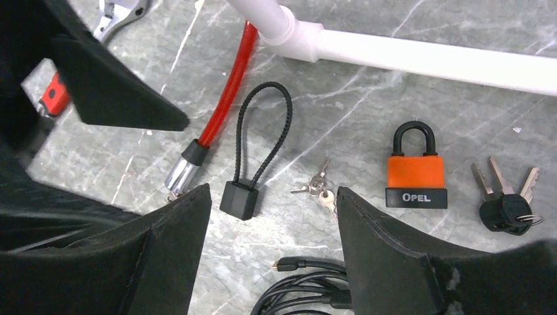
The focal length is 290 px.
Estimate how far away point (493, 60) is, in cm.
20.7
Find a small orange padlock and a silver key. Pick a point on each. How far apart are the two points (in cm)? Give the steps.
Small orange padlock: pixel (414, 190), depth ≈ 22.5 cm
Silver key: pixel (533, 177), depth ≈ 21.6 cm
Offset across the image ≈ 8.8 cm
Depth offset = 22.5 - 21.6 = 0.9 cm
Total distance = sqrt(offset across the image^2 + depth offset^2) = sqrt(8.8^2 + 0.9^2) = 8.8 cm
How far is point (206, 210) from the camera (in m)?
0.140
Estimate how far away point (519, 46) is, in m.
0.222
